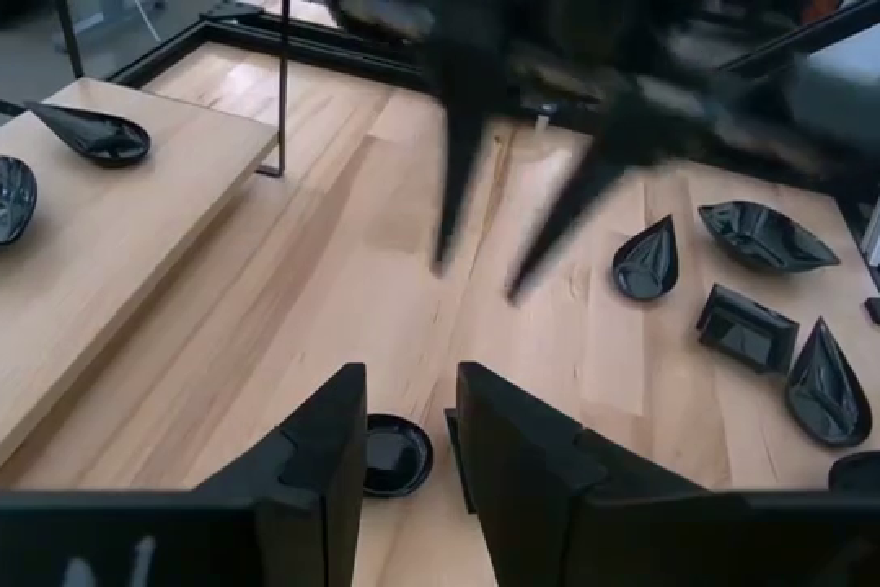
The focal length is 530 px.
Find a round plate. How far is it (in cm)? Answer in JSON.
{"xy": [393, 454], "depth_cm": 29.7}
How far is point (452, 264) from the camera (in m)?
0.421
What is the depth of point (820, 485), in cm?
32.2
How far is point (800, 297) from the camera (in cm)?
43.6
